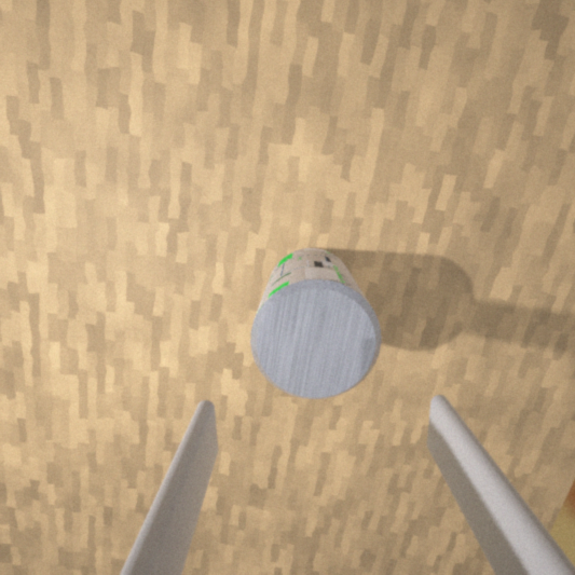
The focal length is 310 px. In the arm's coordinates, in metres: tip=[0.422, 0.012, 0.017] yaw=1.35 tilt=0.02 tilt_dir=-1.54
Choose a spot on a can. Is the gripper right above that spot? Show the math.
Can: pixel (314, 327)
Spot straight below the gripper: (314, 340)
Gap right in the image ≈ -0.001 m
Gap up in the image ≈ 0.008 m
Image right, in the arm's axes = (cos(yaw), sin(yaw)) = (cos(1.35), sin(1.35)) = (0.219, 0.976)
Image up, in the arm's axes = (-sin(yaw), cos(yaw)) = (-0.976, 0.219)
Move = gap right × image right + gap up × image up = -0.001 × (0.219, 0.976) + 0.008 × (-0.976, 0.219) = (-0.008, 0.001) m
New position = tip + move = (0.422, 0.012) + (-0.008, 0.001) = (0.414, 0.013) m
Distance to move = √((-0.008)² + 0.001²) = 0.008 m
Lined up (within 0.02 m)? 0.008 < 0.02, so yes
